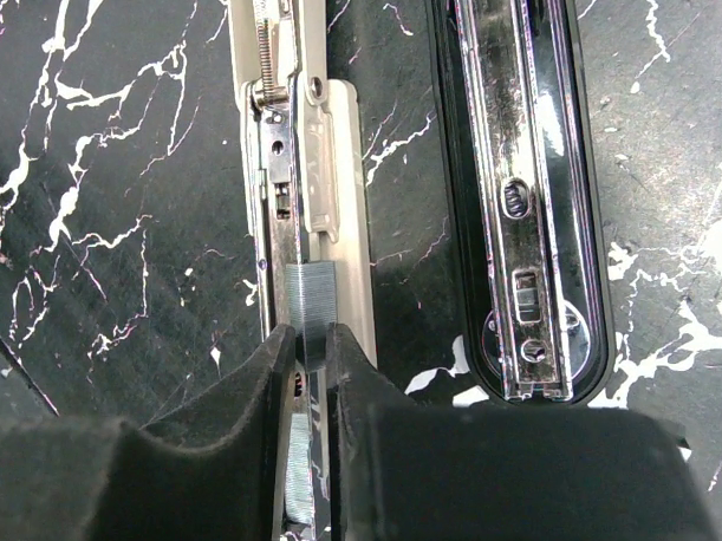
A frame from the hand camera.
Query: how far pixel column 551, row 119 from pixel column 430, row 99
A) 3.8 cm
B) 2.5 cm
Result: A) 3.8 cm
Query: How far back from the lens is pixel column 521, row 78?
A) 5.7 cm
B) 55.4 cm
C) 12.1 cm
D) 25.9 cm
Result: C) 12.1 cm
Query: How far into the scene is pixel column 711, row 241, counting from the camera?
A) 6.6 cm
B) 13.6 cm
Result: B) 13.6 cm
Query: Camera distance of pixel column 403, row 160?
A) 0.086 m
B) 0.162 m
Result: B) 0.162 m
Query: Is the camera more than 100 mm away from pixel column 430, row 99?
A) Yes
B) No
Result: A) Yes
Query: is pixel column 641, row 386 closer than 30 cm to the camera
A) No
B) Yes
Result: B) Yes
